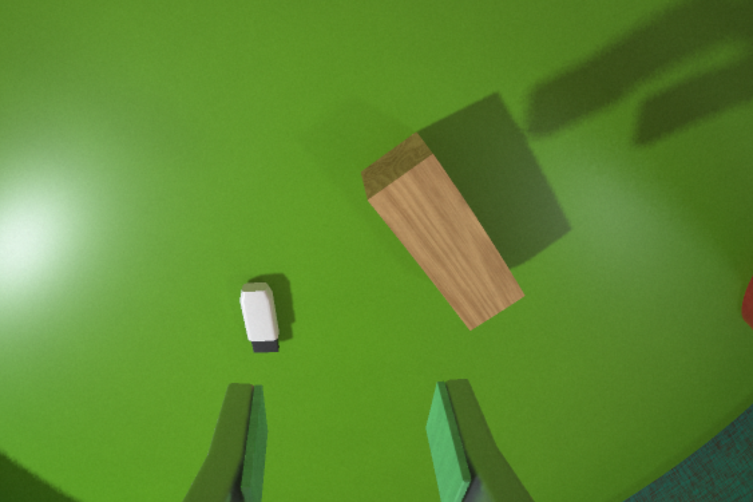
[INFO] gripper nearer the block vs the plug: block
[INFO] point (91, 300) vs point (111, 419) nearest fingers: point (91, 300)
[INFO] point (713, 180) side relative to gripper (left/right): right
